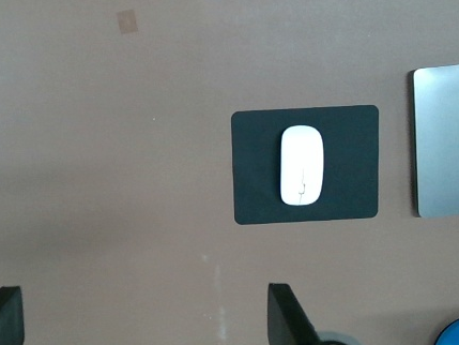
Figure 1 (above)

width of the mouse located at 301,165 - 0.060 m
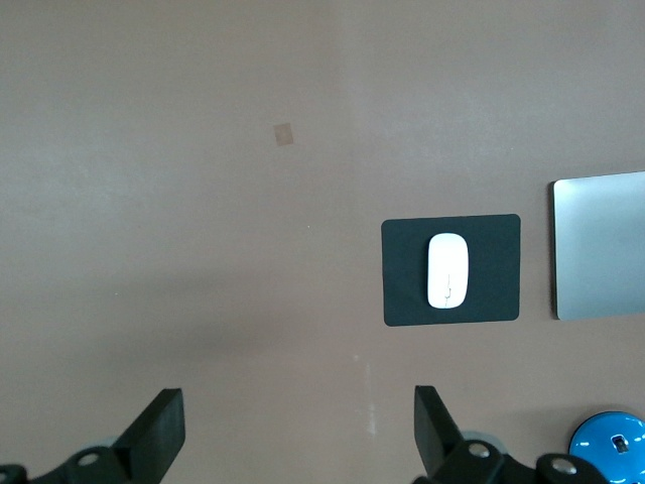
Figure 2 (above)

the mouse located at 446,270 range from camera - 0.569 m
